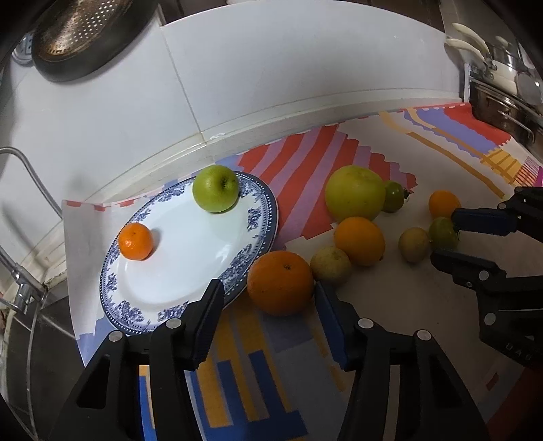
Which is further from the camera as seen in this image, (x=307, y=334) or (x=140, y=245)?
(x=140, y=245)

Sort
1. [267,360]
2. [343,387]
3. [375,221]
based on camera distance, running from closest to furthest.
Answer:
[343,387] → [267,360] → [375,221]

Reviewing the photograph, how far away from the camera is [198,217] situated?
0.23 m

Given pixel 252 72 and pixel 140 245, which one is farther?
pixel 252 72

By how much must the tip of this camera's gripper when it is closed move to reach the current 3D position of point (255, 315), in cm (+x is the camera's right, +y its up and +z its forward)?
(-0.9, -2.4, 0.5)

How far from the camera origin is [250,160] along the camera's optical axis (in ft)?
0.93

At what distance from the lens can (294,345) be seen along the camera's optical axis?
4.53 inches

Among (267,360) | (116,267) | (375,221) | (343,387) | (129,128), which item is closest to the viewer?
(343,387)

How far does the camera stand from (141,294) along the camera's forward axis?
0.541 feet

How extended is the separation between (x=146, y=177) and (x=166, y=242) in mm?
138

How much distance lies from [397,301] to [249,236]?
0.415 ft

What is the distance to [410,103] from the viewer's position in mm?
309

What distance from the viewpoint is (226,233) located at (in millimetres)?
195

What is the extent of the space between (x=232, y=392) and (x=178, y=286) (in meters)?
0.10

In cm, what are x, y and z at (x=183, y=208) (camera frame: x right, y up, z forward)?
(-10.7, 2.7, 24.5)

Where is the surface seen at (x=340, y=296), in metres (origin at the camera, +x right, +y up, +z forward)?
(0.048, -0.044, 0.130)

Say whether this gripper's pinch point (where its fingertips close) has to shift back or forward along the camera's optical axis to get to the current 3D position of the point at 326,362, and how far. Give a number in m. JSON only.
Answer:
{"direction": "back", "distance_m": 0.028}

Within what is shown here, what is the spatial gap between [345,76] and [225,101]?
209mm

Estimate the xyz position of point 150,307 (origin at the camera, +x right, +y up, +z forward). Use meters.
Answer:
(-0.101, -0.066, 0.150)

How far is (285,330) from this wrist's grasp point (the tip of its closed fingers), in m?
0.03

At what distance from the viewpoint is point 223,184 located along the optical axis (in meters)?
0.20

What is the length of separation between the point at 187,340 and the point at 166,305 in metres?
0.10

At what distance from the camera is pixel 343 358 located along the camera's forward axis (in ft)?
0.21

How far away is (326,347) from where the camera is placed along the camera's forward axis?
0.357 feet

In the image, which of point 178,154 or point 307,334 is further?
point 178,154

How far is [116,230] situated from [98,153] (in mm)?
129

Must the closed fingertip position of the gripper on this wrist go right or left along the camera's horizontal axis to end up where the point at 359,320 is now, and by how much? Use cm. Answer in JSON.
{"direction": "right", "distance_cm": 3.8}
